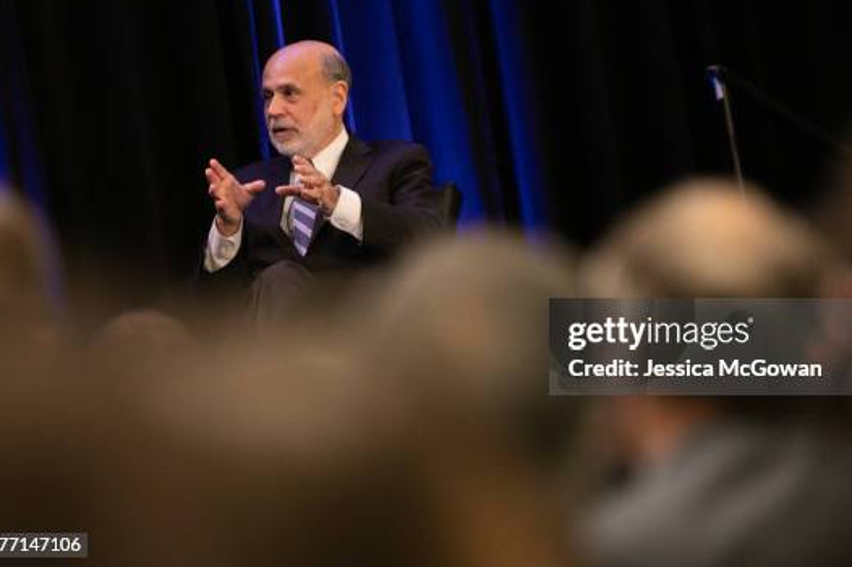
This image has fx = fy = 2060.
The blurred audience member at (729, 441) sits 2.23 metres from the camera.
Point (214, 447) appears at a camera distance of 2.11 metres.
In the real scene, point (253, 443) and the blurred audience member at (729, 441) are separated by 0.52 metres, point to point.
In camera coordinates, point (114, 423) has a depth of 2.11 metres.
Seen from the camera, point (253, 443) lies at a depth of 2.10 metres.
